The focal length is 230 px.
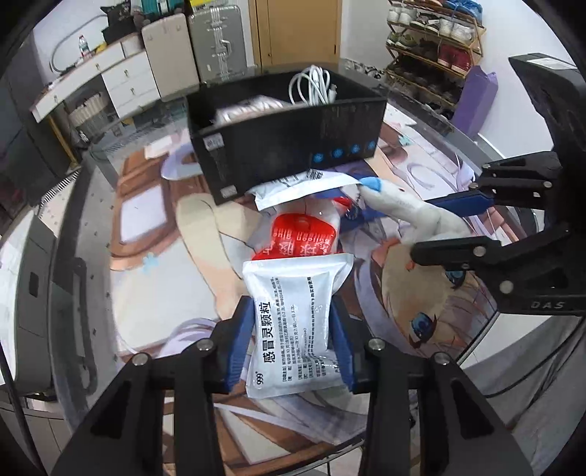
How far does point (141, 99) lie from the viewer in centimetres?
105.5

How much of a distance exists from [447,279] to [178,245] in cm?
22.8

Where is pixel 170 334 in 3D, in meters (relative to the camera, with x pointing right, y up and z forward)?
(-0.088, -0.066, 0.137)

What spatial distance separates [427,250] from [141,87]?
1748mm

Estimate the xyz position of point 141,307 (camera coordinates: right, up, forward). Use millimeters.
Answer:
(-120, -51, 146)

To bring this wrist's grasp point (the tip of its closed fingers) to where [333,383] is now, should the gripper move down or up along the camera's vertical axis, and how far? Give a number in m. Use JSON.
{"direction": "down", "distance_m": 0.047}

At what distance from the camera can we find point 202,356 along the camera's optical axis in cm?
6.8

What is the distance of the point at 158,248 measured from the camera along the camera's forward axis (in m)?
0.175

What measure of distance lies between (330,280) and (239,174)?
116 millimetres

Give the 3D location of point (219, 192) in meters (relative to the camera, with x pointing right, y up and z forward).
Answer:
(-0.062, 0.044, 0.182)

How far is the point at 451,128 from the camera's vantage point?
0.304 m

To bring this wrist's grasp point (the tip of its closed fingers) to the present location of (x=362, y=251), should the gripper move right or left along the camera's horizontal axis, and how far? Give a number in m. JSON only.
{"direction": "right", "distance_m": 0.055}

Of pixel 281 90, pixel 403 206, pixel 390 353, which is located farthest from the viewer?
pixel 281 90

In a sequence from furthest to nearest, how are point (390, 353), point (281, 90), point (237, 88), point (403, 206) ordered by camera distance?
1. point (281, 90)
2. point (237, 88)
3. point (403, 206)
4. point (390, 353)

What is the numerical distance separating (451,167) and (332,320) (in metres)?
0.267

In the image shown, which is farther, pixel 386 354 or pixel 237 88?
pixel 237 88

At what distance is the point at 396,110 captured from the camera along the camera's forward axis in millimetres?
311

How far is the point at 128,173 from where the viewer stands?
23.8cm

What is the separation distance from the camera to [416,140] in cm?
26.0

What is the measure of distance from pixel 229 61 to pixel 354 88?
4.914 feet

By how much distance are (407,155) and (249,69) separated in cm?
209.3

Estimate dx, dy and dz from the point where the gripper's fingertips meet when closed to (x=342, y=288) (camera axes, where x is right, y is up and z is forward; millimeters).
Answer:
(36, 3, 23)

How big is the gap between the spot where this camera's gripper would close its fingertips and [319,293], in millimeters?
23

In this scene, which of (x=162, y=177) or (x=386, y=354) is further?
(x=162, y=177)

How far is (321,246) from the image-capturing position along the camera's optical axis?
0.143 metres

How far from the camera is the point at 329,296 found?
11.4 cm
